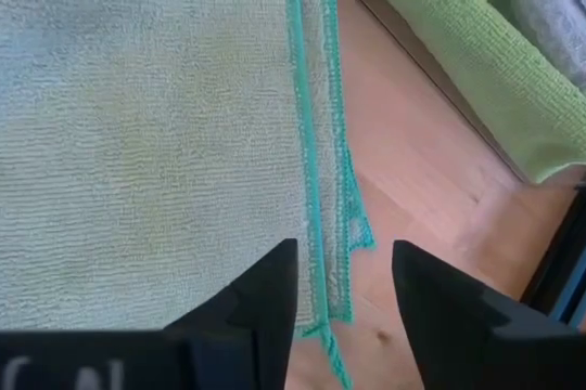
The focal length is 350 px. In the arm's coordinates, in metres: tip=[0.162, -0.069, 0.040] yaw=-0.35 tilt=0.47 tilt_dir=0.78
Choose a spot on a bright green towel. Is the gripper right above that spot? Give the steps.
Bright green towel: pixel (494, 87)
Where the gripper would land: (313, 239)
Gap right in the picture ~ 0.082 m
Gap up in the picture ~ 0.073 m
Picture right, in the arm's axes = (cos(yaw), sin(yaw)) = (cos(-0.35), sin(-0.35)) = (0.939, -0.343)
Picture up, in the arm's axes = (-sin(yaw), cos(yaw)) = (0.343, 0.939)
Move = gap right * picture right + gap up * picture up = 0.082 * (0.939, -0.343) + 0.073 * (0.343, 0.939) = (0.102, 0.040) m
New position = tip + move = (0.162, -0.069) + (0.102, 0.040) = (0.264, -0.029) m
Length of the move = sqrt(0.102**2 + 0.040**2) = 0.110 m
Lined up (within 0.02 m)? 0.110 >= 0.02, so no
